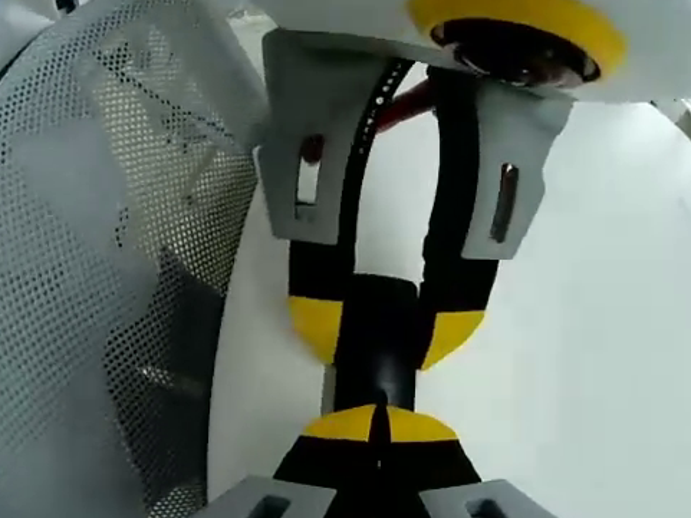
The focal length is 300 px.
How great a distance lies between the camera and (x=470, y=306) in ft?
0.374

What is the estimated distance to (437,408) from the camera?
5.52 inches

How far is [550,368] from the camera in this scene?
0.488 ft

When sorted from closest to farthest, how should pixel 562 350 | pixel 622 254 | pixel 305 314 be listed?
1. pixel 305 314
2. pixel 562 350
3. pixel 622 254

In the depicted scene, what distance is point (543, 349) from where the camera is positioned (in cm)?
15.4

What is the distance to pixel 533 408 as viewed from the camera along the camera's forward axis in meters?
0.138

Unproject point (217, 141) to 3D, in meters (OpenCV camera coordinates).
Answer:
(-0.090, -0.081, 0.187)

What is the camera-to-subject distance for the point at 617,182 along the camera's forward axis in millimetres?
233

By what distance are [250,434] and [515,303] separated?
0.170m

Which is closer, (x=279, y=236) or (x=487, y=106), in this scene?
(x=487, y=106)

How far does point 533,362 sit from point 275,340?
0.151 m

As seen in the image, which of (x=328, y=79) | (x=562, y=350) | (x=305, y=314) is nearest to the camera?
(x=328, y=79)

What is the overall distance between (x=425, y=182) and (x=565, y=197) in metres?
0.135

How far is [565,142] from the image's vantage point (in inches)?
9.80

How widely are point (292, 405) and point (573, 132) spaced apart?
39.1 cm

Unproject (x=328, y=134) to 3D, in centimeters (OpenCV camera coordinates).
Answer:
(-0.6, -3.6, 8.3)

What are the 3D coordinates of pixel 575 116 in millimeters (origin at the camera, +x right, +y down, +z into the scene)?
(297, -191, 282)

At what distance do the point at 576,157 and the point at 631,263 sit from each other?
0.420 feet

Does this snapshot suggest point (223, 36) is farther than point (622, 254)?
No

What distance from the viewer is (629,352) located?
0.494 feet

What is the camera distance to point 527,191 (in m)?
0.088

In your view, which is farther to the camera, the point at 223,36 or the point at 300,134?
the point at 223,36

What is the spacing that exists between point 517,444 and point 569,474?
0.180 ft
